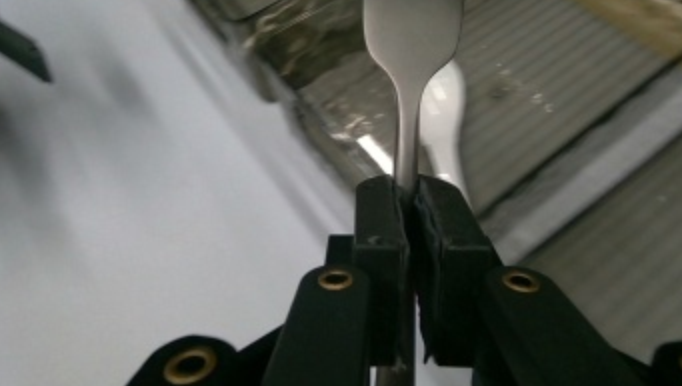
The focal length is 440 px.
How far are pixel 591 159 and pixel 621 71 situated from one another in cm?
8.1

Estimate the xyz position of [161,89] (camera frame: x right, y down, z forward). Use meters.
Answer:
(-0.138, -0.080, 0.337)

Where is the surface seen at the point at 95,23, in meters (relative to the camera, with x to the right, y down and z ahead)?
(-0.215, -0.150, 0.384)

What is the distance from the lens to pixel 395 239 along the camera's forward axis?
0.076m

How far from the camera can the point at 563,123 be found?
278 mm

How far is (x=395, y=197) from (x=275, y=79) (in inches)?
6.48

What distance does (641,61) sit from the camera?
294 millimetres

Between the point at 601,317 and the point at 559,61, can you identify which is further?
the point at 559,61

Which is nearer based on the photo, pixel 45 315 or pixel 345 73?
pixel 45 315

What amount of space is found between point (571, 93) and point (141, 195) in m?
0.299

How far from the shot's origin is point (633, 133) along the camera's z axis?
0.268m

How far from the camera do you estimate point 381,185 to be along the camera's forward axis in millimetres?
96

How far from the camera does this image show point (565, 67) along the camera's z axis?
29.9 centimetres

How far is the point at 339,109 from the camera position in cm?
30.5

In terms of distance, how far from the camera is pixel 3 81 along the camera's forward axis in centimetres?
36.4

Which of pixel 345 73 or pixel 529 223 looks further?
pixel 345 73

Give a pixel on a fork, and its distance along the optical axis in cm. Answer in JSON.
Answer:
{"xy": [413, 29], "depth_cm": 9.0}

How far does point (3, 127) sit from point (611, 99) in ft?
1.460
